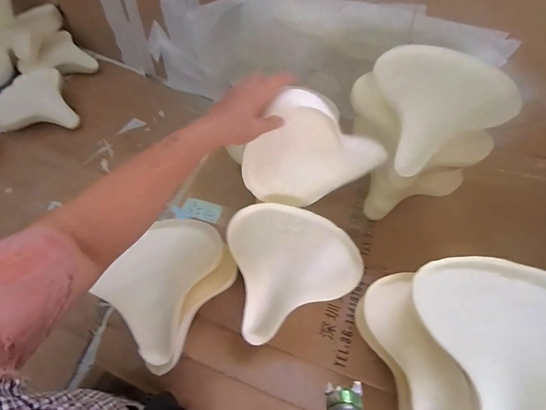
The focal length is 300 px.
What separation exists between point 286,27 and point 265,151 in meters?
0.462

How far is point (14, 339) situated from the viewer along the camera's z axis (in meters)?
0.233

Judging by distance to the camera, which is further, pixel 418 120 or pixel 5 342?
pixel 418 120

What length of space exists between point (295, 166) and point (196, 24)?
2.096 ft

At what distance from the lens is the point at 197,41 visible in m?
0.912

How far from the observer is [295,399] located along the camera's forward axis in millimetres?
516

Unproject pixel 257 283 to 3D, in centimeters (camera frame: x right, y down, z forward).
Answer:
(-3.0, 15.1, 56.6)

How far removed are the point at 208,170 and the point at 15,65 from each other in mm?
851

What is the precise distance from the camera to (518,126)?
2.243 ft

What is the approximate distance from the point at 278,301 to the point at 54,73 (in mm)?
1006

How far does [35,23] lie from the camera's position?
1.077 meters

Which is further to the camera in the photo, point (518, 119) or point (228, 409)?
point (518, 119)

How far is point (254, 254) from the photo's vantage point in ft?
1.895

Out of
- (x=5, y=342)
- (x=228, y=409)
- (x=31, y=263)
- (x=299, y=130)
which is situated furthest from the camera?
(x=228, y=409)

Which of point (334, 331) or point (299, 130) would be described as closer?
point (299, 130)

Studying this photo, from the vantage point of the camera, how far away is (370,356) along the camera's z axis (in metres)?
0.572

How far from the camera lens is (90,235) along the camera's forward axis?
1.093ft

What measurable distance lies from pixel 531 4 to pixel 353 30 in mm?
325

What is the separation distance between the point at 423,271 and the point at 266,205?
297mm

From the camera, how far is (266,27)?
0.772 m

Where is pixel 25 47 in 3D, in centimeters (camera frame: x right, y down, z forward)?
(-83.6, -53.1, 100.0)

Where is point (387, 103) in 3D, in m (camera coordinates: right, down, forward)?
(0.216, -0.191, 0.556)

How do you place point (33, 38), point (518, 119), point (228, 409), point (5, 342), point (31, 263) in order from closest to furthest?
point (5, 342) < point (31, 263) < point (228, 409) < point (518, 119) < point (33, 38)
